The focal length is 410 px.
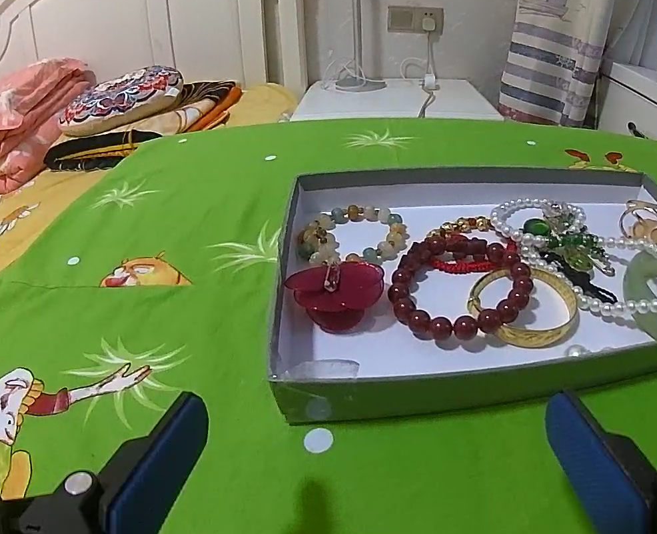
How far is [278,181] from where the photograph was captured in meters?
0.348

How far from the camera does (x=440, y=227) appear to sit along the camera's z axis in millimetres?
259

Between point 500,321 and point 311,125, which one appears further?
point 311,125

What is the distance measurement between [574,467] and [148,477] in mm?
104

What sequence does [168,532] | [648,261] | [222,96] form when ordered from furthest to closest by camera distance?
[222,96], [648,261], [168,532]

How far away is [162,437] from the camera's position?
3.52 inches

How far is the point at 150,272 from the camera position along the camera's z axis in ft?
0.865

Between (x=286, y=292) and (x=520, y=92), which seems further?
(x=520, y=92)

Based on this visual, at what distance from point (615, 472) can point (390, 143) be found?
37.7 centimetres

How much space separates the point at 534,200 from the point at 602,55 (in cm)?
70.6

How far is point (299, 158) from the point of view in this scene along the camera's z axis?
0.386 metres

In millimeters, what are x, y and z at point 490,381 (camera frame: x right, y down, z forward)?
(63, 46, 150)

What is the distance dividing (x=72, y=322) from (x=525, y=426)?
0.268 meters

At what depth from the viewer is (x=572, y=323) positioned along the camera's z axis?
0.185 metres

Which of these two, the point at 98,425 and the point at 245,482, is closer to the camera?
the point at 245,482

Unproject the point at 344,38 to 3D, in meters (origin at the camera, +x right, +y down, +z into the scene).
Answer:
(0.034, -0.732, 1.174)

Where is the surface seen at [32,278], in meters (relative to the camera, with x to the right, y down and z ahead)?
(-0.241, 0.007, 0.269)

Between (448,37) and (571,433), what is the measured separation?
4.422 ft

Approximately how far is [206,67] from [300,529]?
139.8 centimetres

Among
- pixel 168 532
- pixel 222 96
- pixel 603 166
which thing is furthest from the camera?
pixel 222 96

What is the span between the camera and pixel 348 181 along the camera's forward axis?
282 mm

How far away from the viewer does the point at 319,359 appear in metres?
0.194

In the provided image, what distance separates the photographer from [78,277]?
267 mm
